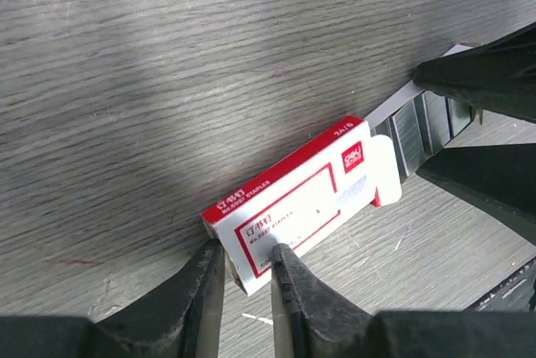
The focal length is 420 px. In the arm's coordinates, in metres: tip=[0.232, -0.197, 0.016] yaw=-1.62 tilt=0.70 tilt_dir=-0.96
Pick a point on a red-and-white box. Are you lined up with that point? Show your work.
Red-and-white box: at (288, 208)
Going straight down, the gripper lands at: (243, 248)
Gap right in the picture ≈ 0.016 m
Gap up in the picture ≈ 0.014 m
Picture right, in the arm's axes = (cos(yaw), sin(yaw)) = (cos(-1.62), sin(-1.62)) = (-0.049, -0.999)
Picture up, in the arm's axes = (-sin(yaw), cos(yaw)) = (0.999, -0.049)
Move = gap right × picture right + gap up × picture up = 0.016 × (-0.049, -0.999) + 0.014 × (0.999, -0.049) = (0.013, -0.017) m
New position = tip + move = (0.232, -0.197) + (0.013, -0.017) = (0.245, -0.214) m
Distance to move = √(0.013² + (-0.017)²) = 0.021 m
Lined up (within 0.02 m)? 0.021 ≥ 0.02, so no
